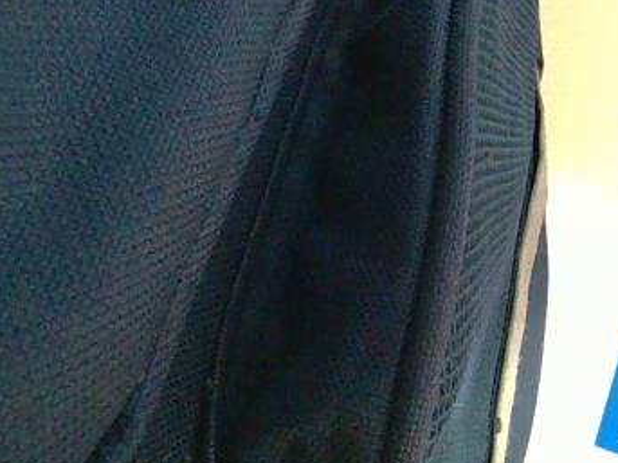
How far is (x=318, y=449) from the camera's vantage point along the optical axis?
0.300ft

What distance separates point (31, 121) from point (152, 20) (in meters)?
0.02

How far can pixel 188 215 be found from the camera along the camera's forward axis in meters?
0.10

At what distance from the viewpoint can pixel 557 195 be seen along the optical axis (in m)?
0.65

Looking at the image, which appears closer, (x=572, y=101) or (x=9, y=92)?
(x=9, y=92)

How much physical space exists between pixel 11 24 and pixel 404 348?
0.06m

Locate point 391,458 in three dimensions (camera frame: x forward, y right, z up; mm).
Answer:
(82, 10, -27)

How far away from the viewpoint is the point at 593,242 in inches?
24.96

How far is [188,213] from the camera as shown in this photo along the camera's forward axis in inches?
3.86

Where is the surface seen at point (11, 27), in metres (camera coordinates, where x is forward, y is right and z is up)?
(0.080, -0.032, 0.022)

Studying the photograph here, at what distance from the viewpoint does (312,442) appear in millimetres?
92

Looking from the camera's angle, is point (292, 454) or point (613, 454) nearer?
point (292, 454)

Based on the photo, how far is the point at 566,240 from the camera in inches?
25.45

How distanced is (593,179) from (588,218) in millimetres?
37

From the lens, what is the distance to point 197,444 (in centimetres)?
10.4

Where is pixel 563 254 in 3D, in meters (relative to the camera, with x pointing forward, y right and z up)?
(0.649, 0.240, -0.022)

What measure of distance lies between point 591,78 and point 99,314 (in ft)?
2.04

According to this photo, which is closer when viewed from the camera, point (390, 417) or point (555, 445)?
point (390, 417)

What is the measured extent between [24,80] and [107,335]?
3.1cm

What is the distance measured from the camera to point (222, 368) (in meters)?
0.11

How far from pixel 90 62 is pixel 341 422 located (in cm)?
5.4
